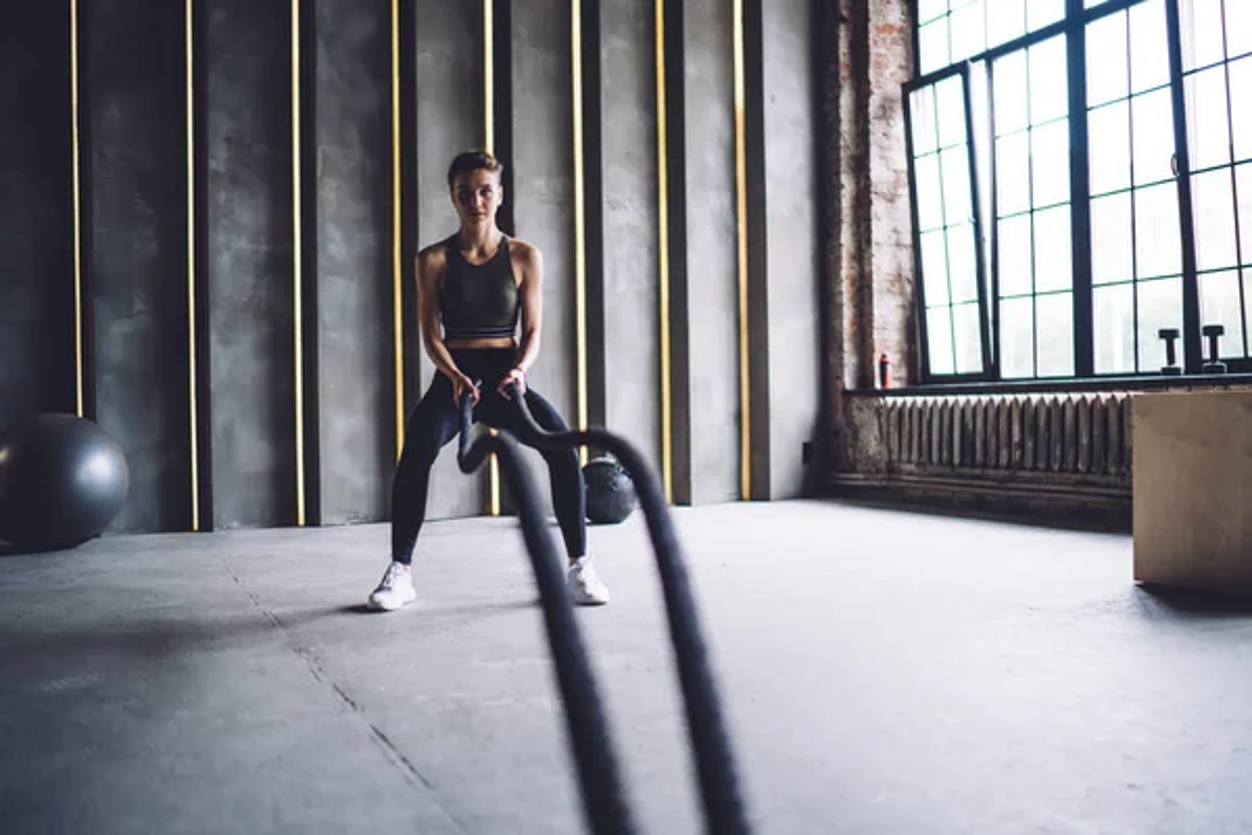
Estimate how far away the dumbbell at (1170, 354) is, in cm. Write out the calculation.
Edges: (1168, 327), (1170, 375)
Real span ≈ 24.8 cm
Apparent span = √((1170 − 1168)² + (375 − 327)²) = 48 px
Focal length ≈ 980 px
Distance = focal length × real span / apparent span = 980 × 24.8 / 48 = 506.3 cm
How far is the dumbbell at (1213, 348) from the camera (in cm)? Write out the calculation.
Edges: (1213, 324), (1214, 373)
Real span ≈ 24.9 cm
Apparent span = √((1214 − 1213)² + (373 − 324)²) = 49 px
Distance = focal length × real span / apparent span = 980 × 24.9 / 49 = 498.0 cm
